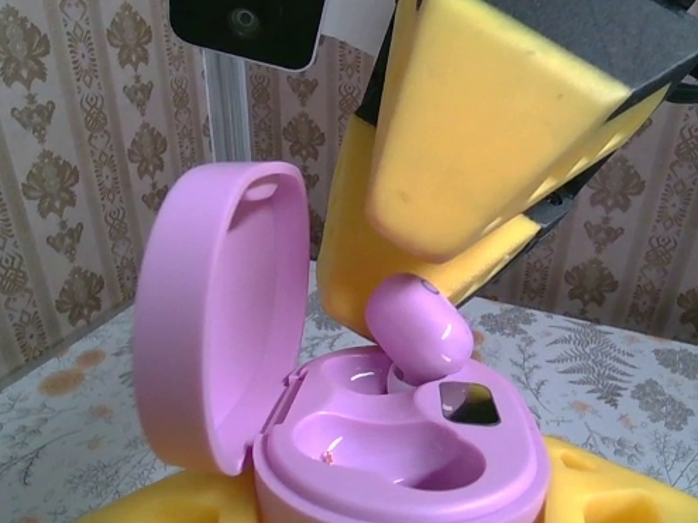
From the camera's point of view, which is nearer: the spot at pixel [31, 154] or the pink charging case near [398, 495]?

pink charging case near [398, 495]

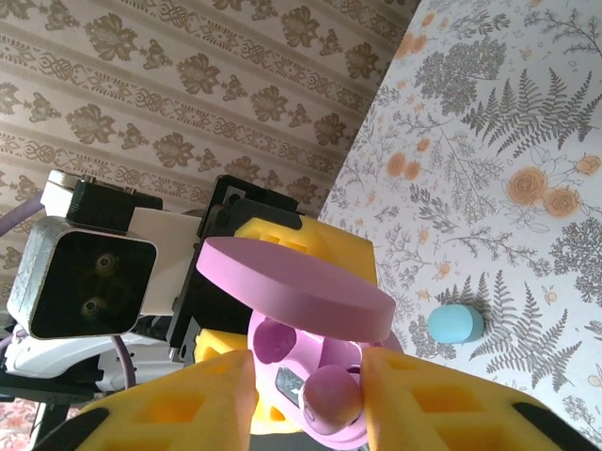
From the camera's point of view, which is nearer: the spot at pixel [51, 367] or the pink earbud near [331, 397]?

pink earbud near [331, 397]

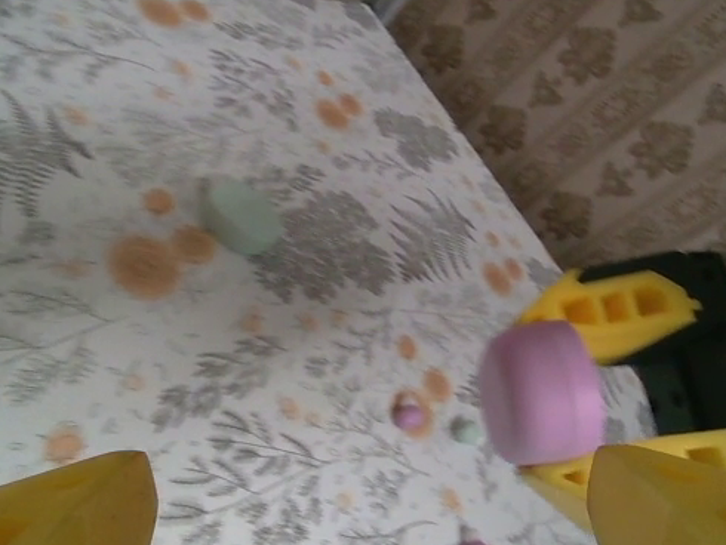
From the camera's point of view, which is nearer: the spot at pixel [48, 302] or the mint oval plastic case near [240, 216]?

spot at pixel [48, 302]

